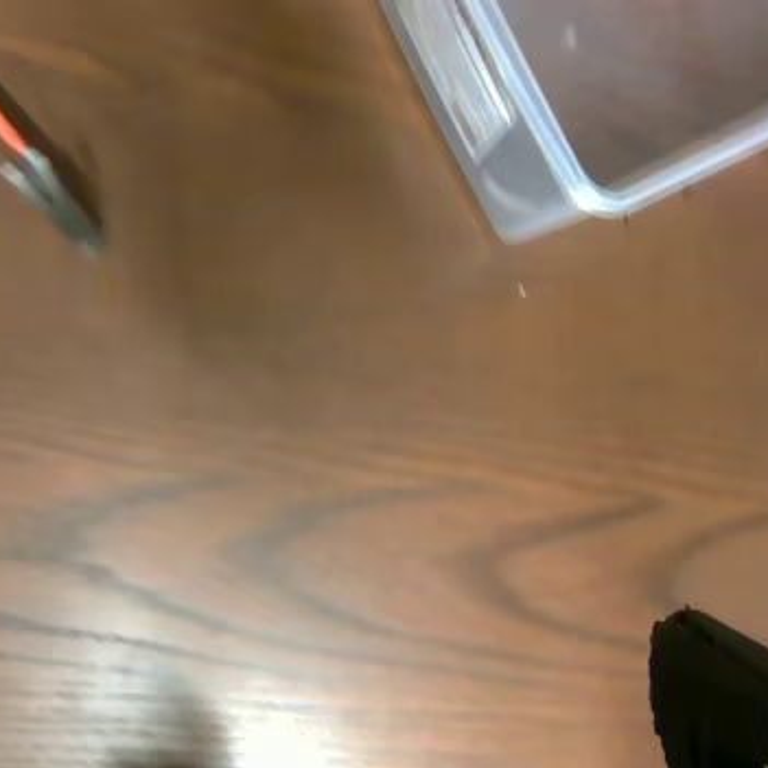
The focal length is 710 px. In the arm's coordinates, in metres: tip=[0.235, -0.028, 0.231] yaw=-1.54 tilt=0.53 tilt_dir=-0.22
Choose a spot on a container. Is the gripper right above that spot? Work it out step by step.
Container: pixel (600, 97)
Spot straight below the gripper: (223, 496)
Error right in the image ≈ 0.192 m
Error up in the image ≈ 0.207 m
Image right, in the arm's axes = (cos(yaw), sin(yaw)) = (cos(-1.54), sin(-1.54)) = (0.031, -1.000)
Image up, in the arm's axes = (-sin(yaw), cos(yaw)) = (1.000, 0.031)
Move = error right × image right + error up × image up = 0.192 × (0.031, -1.000) + 0.207 × (1.000, 0.031) = (0.213, -0.186) m
Target = tip + move = (0.235, -0.028) + (0.213, -0.186) = (0.448, -0.214) m
Distance to move = √(0.213² + (-0.186)²) = 0.283 m
Lined up (within 0.02 m)? 0.283 ≥ 0.02, so no
